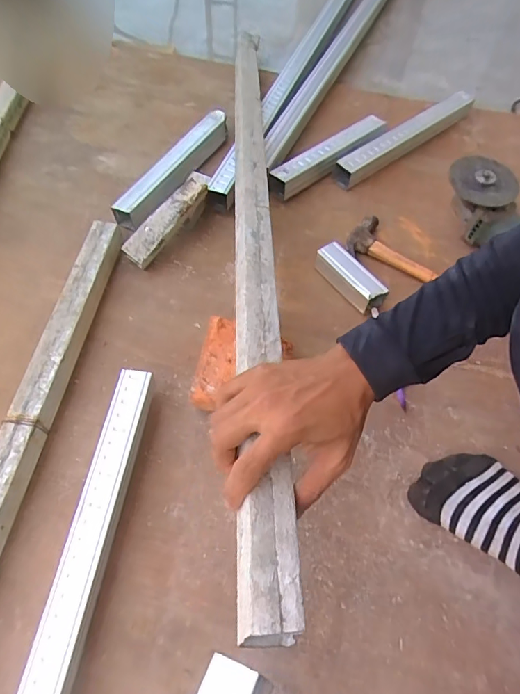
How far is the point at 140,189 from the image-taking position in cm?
68.3

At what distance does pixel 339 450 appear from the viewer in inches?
13.35

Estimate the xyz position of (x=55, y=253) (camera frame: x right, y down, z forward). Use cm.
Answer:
(-30.3, -13.9, 67.2)

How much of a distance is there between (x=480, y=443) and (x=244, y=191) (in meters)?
0.42

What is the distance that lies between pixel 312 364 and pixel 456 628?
313 mm

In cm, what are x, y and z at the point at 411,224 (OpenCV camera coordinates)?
(24.4, -19.6, 72.7)

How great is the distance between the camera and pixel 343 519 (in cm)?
49.3

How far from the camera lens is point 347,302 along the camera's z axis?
2.093 feet

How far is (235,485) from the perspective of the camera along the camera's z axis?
0.32m

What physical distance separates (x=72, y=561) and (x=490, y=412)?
1.645 ft

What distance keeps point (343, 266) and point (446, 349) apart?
30.3cm

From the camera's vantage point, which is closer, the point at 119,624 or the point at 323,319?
the point at 119,624

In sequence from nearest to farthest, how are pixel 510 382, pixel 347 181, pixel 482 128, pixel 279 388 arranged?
pixel 279 388 < pixel 510 382 < pixel 347 181 < pixel 482 128

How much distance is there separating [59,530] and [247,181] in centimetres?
46.5

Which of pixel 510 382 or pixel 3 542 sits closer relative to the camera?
pixel 3 542

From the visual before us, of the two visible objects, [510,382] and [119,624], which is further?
[510,382]

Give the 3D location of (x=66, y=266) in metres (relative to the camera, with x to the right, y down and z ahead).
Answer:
(-0.285, -0.118, 0.666)

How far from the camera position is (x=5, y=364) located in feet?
1.88

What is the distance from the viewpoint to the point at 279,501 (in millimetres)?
331

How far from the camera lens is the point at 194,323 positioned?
2.024 feet

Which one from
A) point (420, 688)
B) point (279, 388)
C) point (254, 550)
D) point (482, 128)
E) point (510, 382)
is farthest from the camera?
point (482, 128)

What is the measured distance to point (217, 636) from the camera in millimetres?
434

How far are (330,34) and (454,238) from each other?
53.3 centimetres
